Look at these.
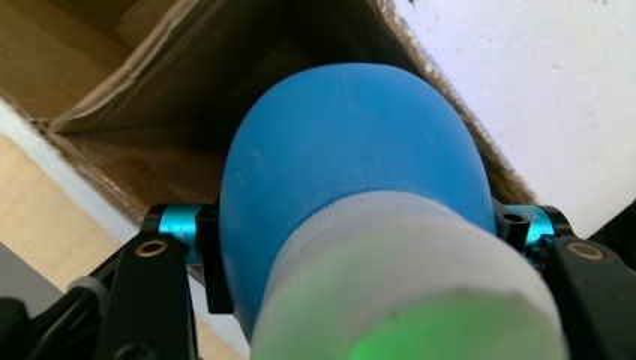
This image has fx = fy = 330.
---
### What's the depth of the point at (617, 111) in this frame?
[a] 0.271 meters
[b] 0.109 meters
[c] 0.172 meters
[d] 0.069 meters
[a] 0.271 meters

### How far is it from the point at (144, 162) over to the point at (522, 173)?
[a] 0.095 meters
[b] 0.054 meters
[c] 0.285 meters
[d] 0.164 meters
[c] 0.285 meters

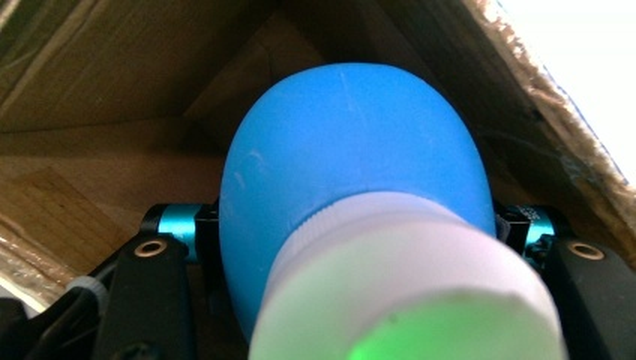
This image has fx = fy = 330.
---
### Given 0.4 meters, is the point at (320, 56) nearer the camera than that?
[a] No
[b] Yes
[b] Yes

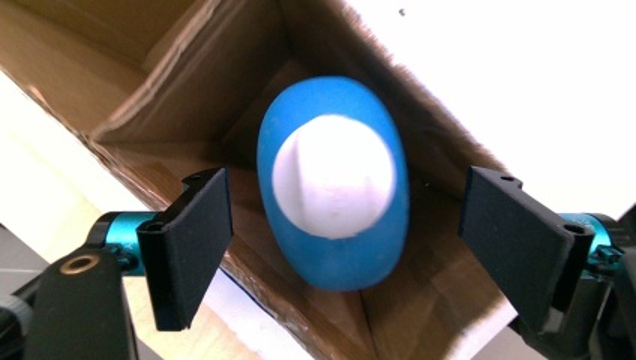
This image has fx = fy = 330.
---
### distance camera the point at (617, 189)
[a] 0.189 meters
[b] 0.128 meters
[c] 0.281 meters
[c] 0.281 meters

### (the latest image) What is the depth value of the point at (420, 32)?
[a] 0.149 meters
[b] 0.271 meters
[b] 0.271 meters

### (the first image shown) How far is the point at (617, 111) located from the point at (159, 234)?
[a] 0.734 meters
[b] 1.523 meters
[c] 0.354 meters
[c] 0.354 meters

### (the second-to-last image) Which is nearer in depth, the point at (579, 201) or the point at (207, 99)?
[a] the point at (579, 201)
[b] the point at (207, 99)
[a] the point at (579, 201)

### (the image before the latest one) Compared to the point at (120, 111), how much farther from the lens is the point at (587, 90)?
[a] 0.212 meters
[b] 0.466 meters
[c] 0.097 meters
[c] 0.097 meters

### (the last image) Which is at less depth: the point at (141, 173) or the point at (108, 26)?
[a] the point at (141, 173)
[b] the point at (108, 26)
[a] the point at (141, 173)

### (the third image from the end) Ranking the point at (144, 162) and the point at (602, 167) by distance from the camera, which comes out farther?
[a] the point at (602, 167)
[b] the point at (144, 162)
[a] the point at (602, 167)

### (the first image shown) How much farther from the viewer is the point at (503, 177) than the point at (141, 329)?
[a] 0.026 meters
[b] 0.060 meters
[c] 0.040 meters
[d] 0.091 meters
[c] 0.040 meters

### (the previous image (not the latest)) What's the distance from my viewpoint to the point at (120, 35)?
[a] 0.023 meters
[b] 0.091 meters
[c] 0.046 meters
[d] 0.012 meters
[b] 0.091 meters

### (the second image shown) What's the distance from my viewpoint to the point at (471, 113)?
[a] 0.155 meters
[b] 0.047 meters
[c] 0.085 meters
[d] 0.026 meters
[c] 0.085 meters

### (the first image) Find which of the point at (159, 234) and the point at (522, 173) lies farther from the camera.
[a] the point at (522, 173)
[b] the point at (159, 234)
[a] the point at (522, 173)

